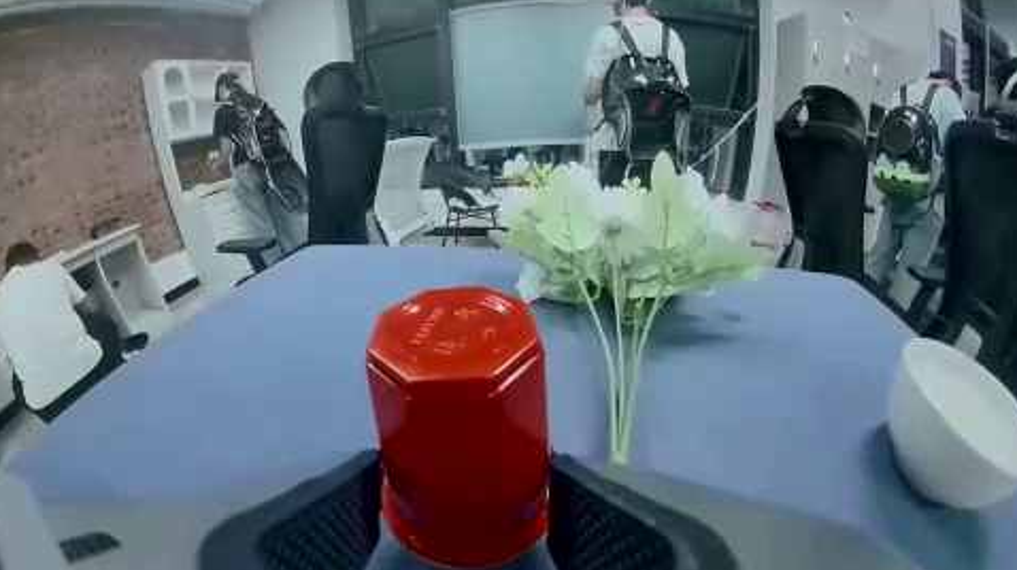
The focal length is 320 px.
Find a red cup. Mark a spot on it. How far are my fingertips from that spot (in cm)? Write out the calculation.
Where the fingertips would meet: at (447, 454), depth ≈ 10.7 cm
Red cup: at (456, 358), depth ≈ 7.5 cm
Forward = object depth - fingertip depth = 7.5 - 10.7 = -3.2 cm
Right of the fingertips ≈ 0.4 cm
Down from the fingertips ≈ -4.0 cm
Distance = sqrt(forward^2 + right^2 + down^2) = sqrt((-3.2)^2 + 0.4^2 + (-4.0)^2) = 5.1 cm
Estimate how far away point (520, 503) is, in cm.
8.2
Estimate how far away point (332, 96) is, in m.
0.836
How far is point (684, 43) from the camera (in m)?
1.887
